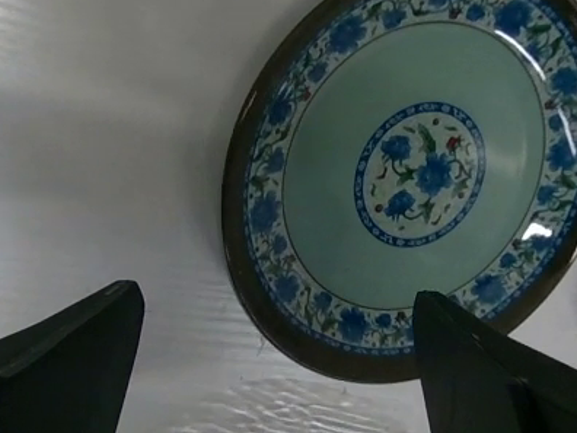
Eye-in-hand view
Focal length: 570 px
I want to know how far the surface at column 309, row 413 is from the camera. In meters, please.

approx. 0.229 m

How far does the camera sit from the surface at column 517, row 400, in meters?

approx. 0.078 m

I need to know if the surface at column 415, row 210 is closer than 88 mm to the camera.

no

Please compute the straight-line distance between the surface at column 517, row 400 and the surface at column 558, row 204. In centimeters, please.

approx. 16.7 cm

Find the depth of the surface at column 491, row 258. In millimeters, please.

approx. 228 mm

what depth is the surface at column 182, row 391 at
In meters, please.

approx. 0.204 m

